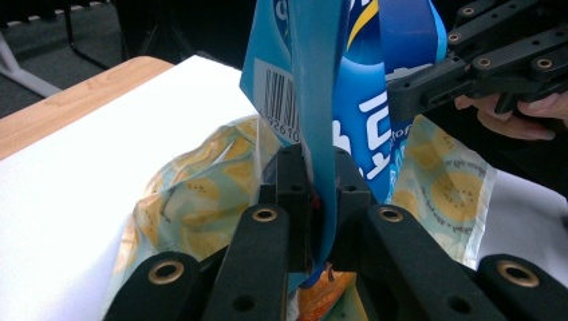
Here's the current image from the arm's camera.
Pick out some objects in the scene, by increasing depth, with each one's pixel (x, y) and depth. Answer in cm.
1. yellow patterned plastic bag: [193, 205], 20.6 cm
2. yellow patterned plastic bag: [448, 187], 24.1 cm

